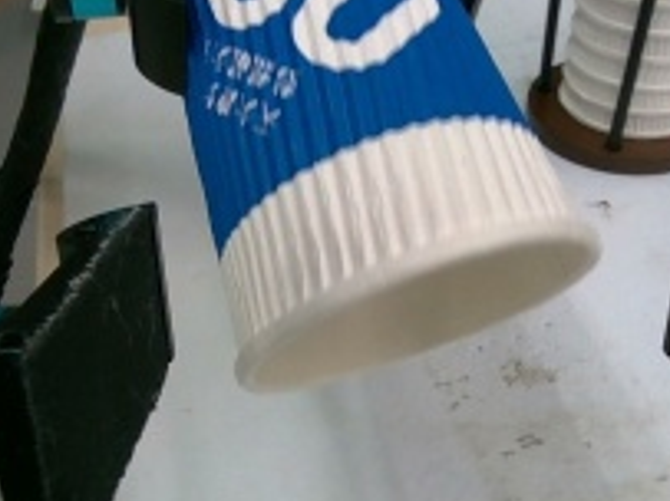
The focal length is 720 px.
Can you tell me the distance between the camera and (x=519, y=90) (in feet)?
1.429

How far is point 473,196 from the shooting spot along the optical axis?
0.339 ft

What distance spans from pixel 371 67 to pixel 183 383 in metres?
0.203

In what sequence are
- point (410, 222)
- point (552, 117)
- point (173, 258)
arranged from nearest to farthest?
point (410, 222)
point (173, 258)
point (552, 117)

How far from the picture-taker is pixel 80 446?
81 mm

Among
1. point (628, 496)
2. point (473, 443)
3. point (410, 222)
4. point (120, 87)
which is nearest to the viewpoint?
point (410, 222)

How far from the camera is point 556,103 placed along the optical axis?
399mm

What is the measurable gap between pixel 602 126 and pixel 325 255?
31.0cm

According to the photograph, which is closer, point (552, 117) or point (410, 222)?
point (410, 222)

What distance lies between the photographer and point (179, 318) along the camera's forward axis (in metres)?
0.316

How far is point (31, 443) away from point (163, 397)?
0.217m

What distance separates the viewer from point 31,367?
0.072 m

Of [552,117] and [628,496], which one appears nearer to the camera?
[628,496]

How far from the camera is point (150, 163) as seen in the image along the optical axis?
40.6 centimetres

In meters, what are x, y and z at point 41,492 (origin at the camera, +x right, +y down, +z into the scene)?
(-0.031, 0.025, 0.075)

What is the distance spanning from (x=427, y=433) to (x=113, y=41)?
0.388 meters

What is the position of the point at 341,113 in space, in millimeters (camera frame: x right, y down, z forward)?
(1, -21, 112)

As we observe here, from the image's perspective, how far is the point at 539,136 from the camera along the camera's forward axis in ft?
1.301

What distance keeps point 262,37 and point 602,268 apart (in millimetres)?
239

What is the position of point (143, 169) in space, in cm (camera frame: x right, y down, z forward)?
(-10.5, -4.4, 40.3)

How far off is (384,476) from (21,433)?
0.632 feet

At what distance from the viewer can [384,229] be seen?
103mm

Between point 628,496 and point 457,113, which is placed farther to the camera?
point 628,496
